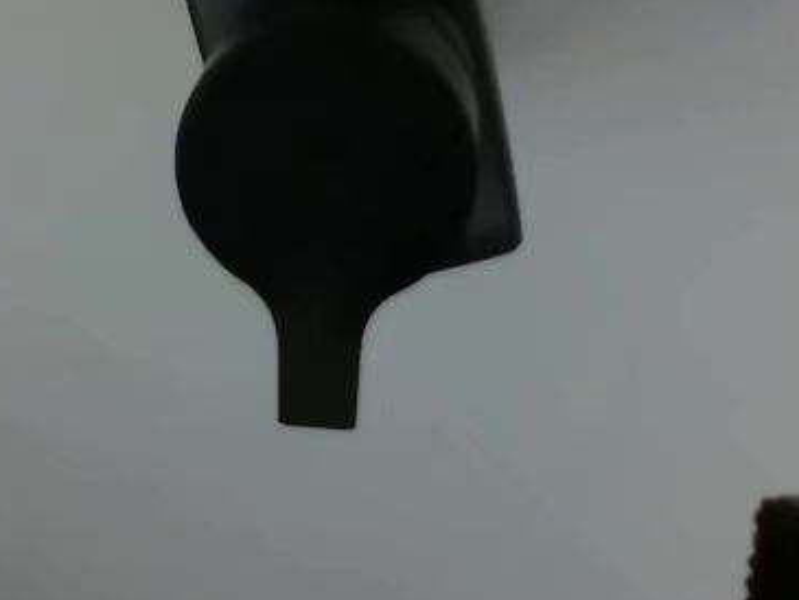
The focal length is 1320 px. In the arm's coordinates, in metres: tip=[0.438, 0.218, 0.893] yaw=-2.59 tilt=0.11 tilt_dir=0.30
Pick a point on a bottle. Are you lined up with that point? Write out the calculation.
Bottle: pixel (344, 130)
Where the gripper would land: (352, 404)
Offset right in the image ≈ -0.001 m
Offset up in the image ≈ 0.032 m
Image right, in the arm's axes = (cos(yaw), sin(yaw)) = (cos(-2.59), sin(-2.59)) = (-0.852, -0.524)
Image up, in the arm's axes = (-sin(yaw), cos(yaw)) = (0.524, -0.852)
Move = offset right · image right + offset up · image up = -0.001 · (-0.852, -0.524) + 0.032 · (0.524, -0.852) = (0.018, -0.027) m
Target = tip + move = (0.438, 0.218) + (0.018, -0.027) = (0.456, 0.191) m
Length of the move = √(0.018² + (-0.027)²) = 0.032 m
Lined up (within 0.02 m)? 0.032 ≥ 0.02, so no
